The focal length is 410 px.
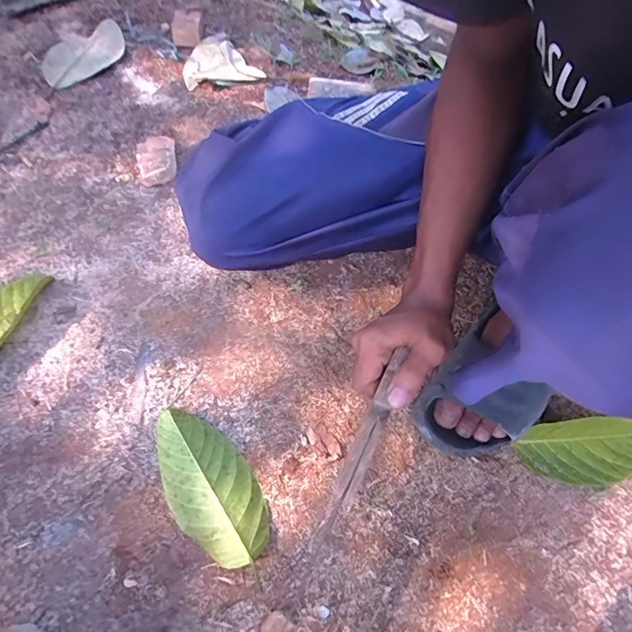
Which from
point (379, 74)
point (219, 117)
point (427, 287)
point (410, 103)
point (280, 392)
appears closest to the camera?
point (427, 287)

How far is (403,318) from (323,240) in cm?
15.4

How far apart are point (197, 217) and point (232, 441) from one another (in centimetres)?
25.6

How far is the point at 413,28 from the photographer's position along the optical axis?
6.782ft

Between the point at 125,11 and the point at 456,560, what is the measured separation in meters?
1.297

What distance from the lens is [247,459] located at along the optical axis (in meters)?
0.465

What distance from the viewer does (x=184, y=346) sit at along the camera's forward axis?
528 millimetres

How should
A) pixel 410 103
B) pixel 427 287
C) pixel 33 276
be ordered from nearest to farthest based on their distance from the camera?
pixel 427 287
pixel 410 103
pixel 33 276

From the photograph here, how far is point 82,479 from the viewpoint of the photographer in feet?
1.450

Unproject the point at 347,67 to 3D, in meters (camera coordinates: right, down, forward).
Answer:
(0.074, -0.594, 0.988)

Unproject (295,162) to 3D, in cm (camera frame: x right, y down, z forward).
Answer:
(-2.2, -16.4, 44.1)

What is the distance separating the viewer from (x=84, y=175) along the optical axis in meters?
0.671

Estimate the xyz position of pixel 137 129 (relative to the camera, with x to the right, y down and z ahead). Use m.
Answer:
(-0.329, -0.344, 0.760)

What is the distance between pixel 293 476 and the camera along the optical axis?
455 mm

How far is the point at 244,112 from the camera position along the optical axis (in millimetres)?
821

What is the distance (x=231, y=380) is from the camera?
50.9cm

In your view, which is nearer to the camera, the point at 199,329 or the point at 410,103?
the point at 410,103

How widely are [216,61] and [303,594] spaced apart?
0.985 m

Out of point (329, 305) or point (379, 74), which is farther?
point (379, 74)

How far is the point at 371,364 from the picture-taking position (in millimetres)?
351

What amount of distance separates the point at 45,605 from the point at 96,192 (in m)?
0.543

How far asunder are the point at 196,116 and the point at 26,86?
34.5 centimetres

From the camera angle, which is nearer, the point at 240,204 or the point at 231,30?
the point at 240,204
